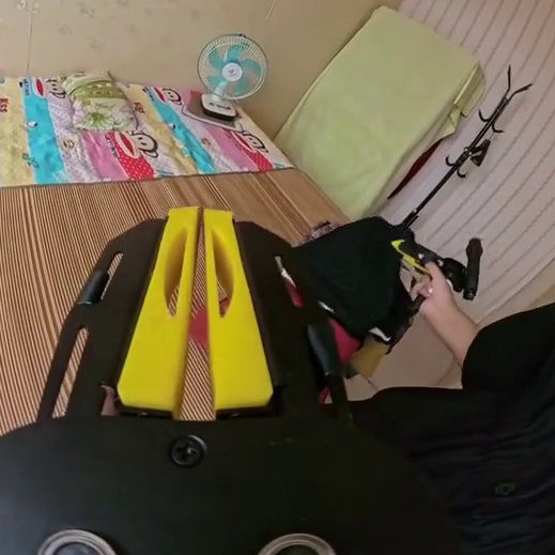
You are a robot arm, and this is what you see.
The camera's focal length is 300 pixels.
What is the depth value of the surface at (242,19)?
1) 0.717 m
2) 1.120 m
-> 2) 1.120 m
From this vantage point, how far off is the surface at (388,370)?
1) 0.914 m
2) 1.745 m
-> 2) 1.745 m
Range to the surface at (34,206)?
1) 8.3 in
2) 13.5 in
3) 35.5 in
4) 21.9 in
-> 4) 21.9 in
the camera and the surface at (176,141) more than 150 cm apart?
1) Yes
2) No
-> 2) No
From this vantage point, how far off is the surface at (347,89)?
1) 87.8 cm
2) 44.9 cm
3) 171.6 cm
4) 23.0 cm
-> 3) 171.6 cm
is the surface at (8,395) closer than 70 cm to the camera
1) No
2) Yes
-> 2) Yes
